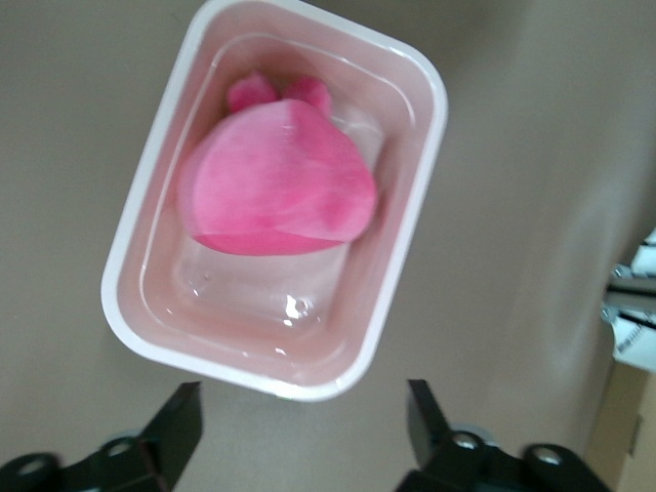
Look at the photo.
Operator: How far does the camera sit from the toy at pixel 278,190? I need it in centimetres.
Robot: 33.7 centimetres
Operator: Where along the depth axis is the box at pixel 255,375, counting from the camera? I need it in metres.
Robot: 0.327 metres
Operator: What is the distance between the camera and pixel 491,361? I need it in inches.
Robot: 20.0 inches
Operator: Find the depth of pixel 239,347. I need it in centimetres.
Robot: 36.8 centimetres
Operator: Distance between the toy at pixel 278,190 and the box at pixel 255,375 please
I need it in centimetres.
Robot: 15.6 centimetres
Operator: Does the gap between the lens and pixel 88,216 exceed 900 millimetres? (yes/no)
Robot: no
